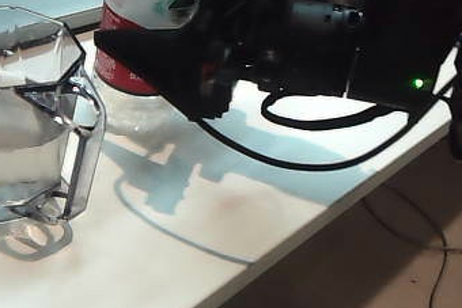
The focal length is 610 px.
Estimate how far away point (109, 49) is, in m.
0.382
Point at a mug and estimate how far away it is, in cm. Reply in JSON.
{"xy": [18, 110], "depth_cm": 29.9}
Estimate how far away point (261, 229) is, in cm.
39.0
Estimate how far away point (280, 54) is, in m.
0.354
